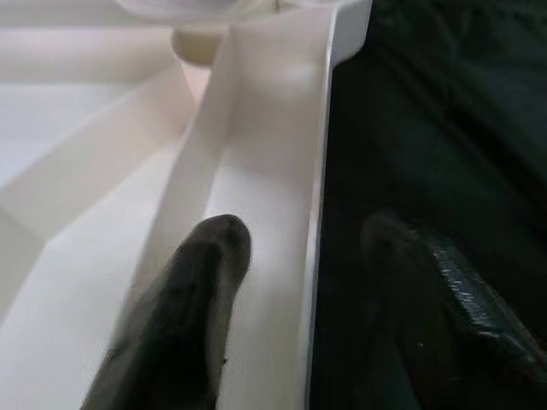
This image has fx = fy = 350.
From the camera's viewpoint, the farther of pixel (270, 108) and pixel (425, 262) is pixel (270, 108).
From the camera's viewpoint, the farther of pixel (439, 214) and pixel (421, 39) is pixel (421, 39).
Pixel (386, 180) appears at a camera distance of 185 mm.
